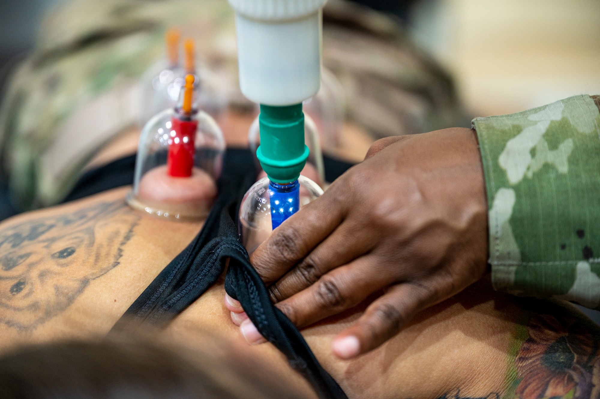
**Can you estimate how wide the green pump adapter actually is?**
0.9 inches

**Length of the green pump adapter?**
1.6 inches

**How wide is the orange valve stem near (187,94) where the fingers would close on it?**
0.2 inches

